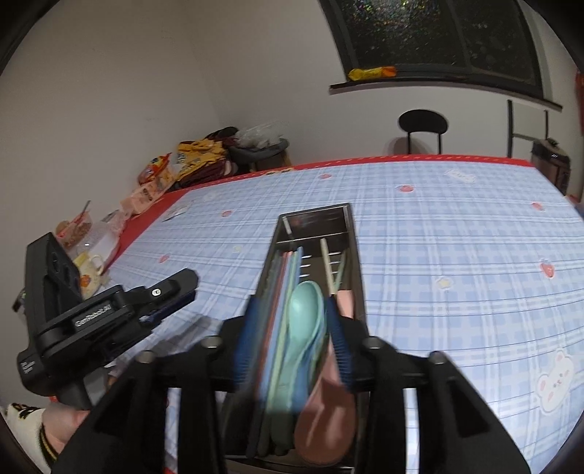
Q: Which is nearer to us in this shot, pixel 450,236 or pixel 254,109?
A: pixel 450,236
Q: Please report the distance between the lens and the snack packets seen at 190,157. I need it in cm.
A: 100.7
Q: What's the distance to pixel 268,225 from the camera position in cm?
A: 37.5
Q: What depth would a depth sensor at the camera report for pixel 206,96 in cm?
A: 116.7
